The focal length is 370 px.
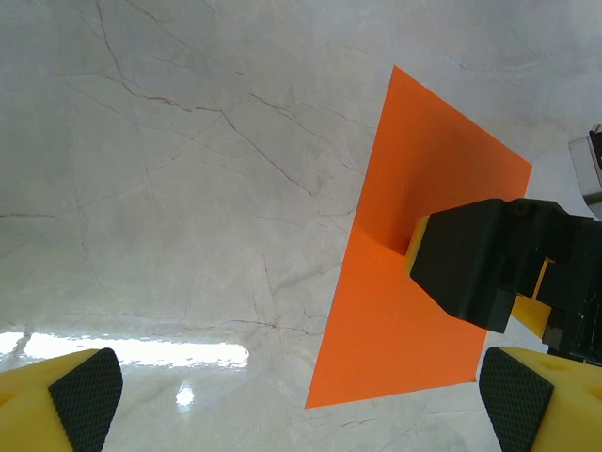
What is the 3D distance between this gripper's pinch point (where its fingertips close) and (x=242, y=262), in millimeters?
79

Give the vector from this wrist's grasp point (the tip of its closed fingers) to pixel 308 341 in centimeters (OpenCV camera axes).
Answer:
(0.6, 2.6, 10.5)

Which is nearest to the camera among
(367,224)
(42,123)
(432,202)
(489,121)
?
(42,123)

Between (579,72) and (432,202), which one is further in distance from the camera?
(579,72)

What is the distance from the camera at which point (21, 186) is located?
0.11 meters

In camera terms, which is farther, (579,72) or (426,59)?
(579,72)

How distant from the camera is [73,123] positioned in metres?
0.12

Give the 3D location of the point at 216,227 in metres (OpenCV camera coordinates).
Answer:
(-0.033, 0.000, 0.155)

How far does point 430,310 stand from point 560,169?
217 millimetres

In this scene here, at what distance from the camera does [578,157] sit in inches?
7.81

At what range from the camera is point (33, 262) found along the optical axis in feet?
0.39

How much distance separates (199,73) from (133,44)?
25mm

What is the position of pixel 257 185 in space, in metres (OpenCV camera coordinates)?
(-0.017, -0.018, 0.163)

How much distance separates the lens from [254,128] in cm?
15.8

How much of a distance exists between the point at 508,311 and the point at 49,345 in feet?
0.63

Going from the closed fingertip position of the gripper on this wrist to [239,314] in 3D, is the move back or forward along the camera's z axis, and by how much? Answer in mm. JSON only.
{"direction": "forward", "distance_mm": 77}

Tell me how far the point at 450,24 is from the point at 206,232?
7.60 inches

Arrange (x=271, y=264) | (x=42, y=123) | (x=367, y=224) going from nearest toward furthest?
(x=42, y=123)
(x=271, y=264)
(x=367, y=224)

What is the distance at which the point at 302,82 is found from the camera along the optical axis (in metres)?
0.17

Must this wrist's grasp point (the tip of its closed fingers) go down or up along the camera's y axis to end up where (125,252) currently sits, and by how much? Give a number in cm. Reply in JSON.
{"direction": "up", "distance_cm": 2.6}

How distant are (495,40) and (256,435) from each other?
291mm

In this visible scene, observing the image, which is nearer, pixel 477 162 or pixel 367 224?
pixel 367 224

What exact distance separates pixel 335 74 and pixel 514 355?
0.14m

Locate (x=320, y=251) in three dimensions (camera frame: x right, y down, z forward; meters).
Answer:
(0.013, 0.013, 0.192)

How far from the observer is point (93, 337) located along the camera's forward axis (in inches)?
5.28

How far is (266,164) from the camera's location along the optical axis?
0.16 meters

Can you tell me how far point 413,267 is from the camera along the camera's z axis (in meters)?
0.20
